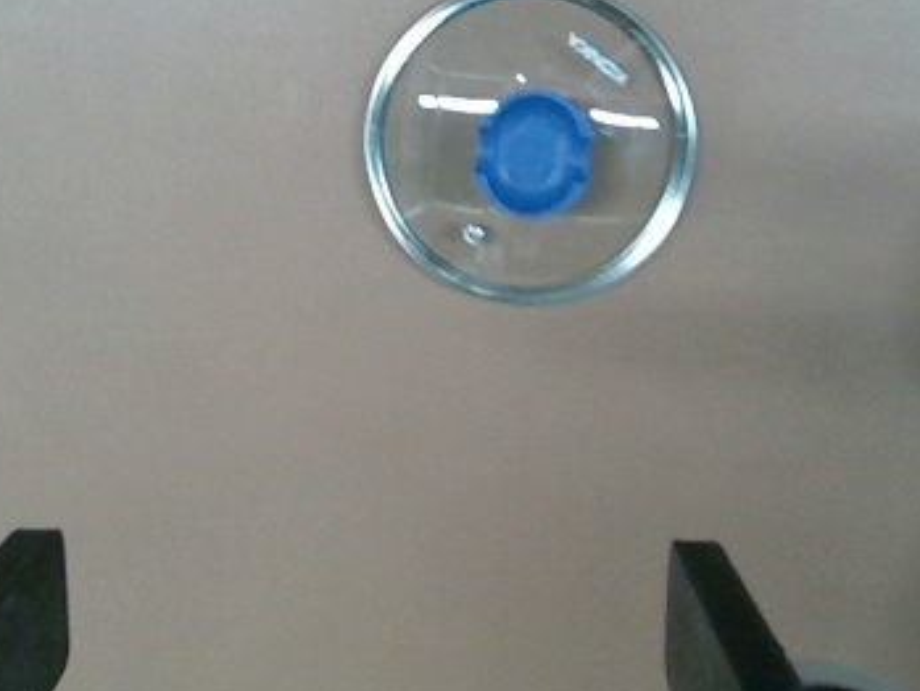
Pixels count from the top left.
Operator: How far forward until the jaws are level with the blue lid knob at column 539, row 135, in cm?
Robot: 33.7 centimeters
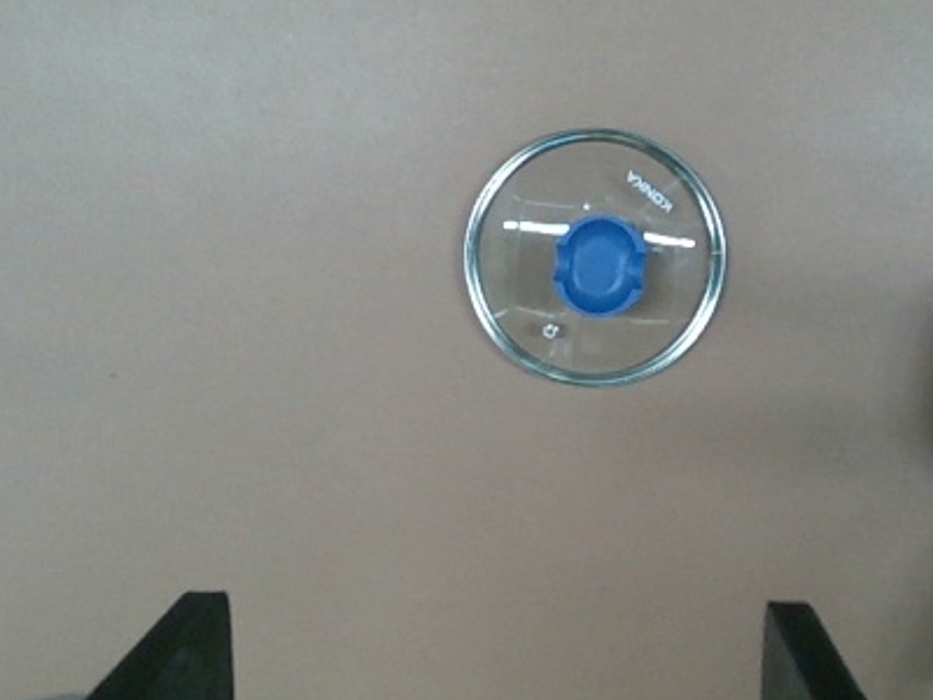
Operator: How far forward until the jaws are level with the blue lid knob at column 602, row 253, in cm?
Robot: 39.8 centimeters
